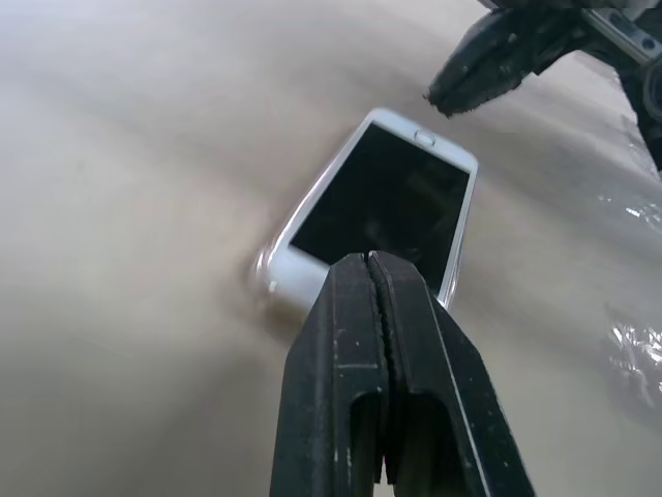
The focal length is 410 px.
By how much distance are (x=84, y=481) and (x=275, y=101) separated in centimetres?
16.0

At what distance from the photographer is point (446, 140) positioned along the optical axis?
0.198m

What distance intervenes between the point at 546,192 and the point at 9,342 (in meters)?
0.234

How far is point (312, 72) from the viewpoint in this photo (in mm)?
219

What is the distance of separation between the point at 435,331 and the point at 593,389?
10.3 cm

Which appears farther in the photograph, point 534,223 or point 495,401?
point 534,223

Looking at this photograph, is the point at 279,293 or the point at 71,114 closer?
the point at 279,293

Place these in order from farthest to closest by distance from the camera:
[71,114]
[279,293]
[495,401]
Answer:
[71,114] → [279,293] → [495,401]

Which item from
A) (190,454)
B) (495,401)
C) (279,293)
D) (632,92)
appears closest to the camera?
(495,401)

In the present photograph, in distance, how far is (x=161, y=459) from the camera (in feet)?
0.261

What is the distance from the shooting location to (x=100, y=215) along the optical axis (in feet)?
0.374

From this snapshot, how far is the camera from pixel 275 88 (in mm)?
195

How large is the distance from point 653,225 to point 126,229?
278 millimetres

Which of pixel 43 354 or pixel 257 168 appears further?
pixel 257 168

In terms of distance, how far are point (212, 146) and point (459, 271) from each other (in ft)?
0.334

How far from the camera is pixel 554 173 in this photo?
0.784 feet

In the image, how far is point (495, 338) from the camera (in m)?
0.133

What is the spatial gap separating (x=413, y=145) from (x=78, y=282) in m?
0.144

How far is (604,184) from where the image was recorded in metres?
0.253

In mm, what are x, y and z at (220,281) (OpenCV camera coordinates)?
(-31, 9, 113)

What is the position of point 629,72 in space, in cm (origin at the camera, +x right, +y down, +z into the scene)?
(13.0, -7.7, 17.4)

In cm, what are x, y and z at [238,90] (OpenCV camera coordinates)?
(-4.2, -7.2, 18.4)

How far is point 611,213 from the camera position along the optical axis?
23.0 cm
